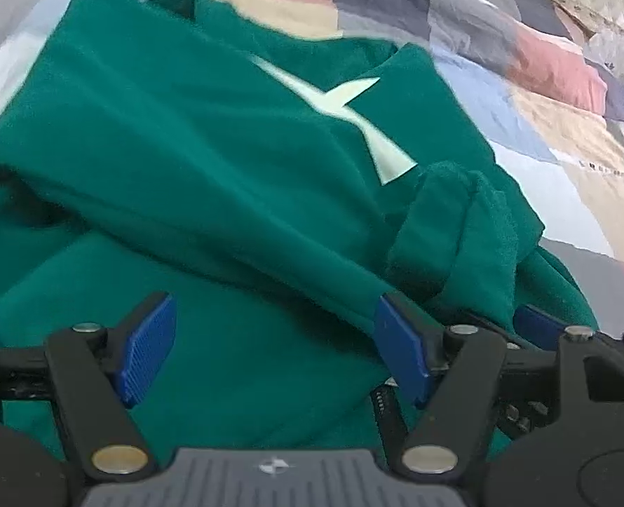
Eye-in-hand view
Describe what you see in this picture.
A crumpled green garment with a pale angular design lies on multicoloured patchwork-style fabric, with black gripper parts and blue pads in the foreground.
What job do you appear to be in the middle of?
I seem to be handling or folding a piece of clothing.
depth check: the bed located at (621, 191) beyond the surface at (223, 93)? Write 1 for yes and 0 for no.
1
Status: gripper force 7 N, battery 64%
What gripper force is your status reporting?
7 N
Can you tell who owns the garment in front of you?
No, I can't tell its owner.
